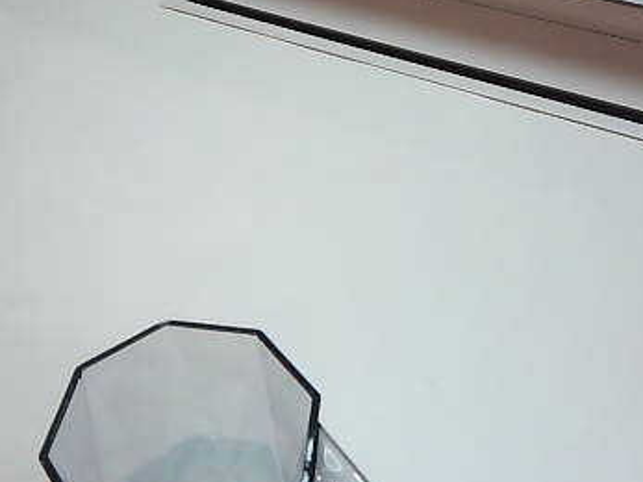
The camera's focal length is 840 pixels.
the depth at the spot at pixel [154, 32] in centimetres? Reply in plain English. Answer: The camera's distance to the spot at pixel [154, 32] comes out to 59.3 cm.
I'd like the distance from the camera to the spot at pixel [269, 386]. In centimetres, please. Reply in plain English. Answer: The distance between the lens and the spot at pixel [269, 386] is 26.6 cm.
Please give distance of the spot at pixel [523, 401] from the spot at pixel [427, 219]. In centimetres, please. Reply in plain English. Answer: In the real scene, the spot at pixel [523, 401] and the spot at pixel [427, 219] are separated by 12.0 cm, point to point.
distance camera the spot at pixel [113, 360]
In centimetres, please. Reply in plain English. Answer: Looking through the camera, the spot at pixel [113, 360] is about 25.9 cm away.
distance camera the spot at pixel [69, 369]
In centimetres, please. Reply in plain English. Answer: From where the picture was taken, the spot at pixel [69, 369] is about 37.7 cm away.
